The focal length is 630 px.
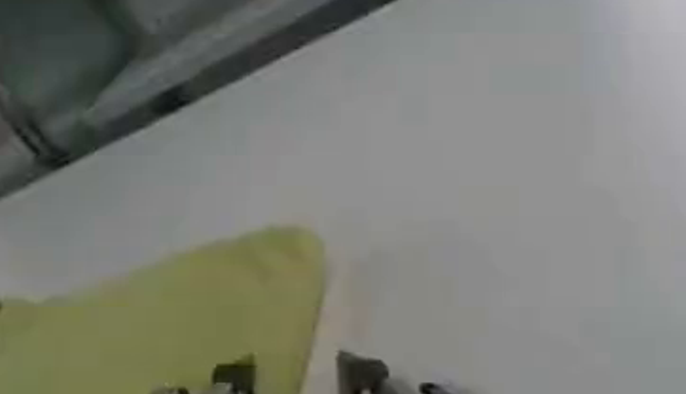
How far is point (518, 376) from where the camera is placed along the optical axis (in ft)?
0.635

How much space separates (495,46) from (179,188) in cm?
23.8

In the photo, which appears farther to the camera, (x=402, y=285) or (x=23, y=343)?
(x=23, y=343)

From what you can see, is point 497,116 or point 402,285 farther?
point 497,116

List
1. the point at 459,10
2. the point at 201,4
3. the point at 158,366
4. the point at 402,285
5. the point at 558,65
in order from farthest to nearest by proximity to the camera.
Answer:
the point at 201,4 → the point at 459,10 → the point at 558,65 → the point at 158,366 → the point at 402,285

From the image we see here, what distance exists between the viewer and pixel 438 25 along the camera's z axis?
44.8 centimetres

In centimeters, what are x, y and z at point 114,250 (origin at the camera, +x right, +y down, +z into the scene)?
(-16.2, 3.8, 43.1)

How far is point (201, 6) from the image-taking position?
1.378 m

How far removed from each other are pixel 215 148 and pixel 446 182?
0.802 ft

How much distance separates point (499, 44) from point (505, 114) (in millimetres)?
81

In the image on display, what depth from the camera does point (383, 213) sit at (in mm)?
301

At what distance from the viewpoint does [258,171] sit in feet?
1.352

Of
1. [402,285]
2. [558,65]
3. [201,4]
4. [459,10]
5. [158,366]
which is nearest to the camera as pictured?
[402,285]

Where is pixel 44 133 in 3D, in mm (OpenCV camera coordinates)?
(-553, -118, 1124)

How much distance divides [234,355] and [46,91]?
3.495 feet

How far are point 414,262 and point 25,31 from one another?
115.8 centimetres

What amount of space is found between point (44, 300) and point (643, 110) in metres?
0.376

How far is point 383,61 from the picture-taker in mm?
450

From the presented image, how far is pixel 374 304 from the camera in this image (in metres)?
0.252

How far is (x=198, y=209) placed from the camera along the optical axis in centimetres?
41.3

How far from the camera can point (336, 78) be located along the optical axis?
1.546 feet

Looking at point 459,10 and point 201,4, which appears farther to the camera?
point 201,4

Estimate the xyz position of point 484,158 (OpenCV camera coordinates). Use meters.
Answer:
(0.064, -0.017, 0.296)
